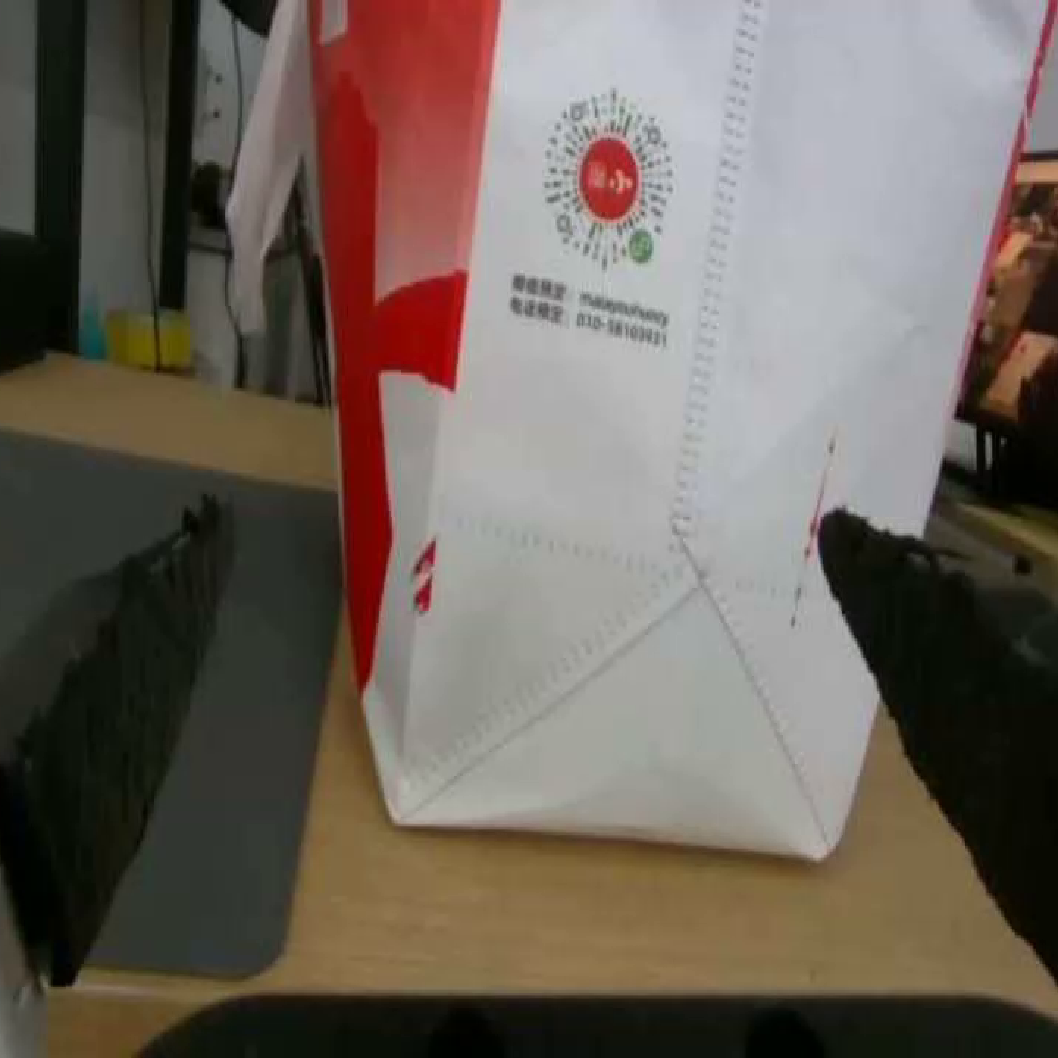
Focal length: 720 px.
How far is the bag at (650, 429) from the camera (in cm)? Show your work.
Physical span ≈ 23.4 cm
Edge pixels: (338, 429), (944, 429)
Apparent span = 944 - 338 = 606 px
Distance = focal length × physical span / apparent span = 720 × 23.4 / 606 = 27.8 cm
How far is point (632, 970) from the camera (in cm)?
23.7
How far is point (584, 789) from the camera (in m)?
0.271
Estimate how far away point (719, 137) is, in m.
0.238
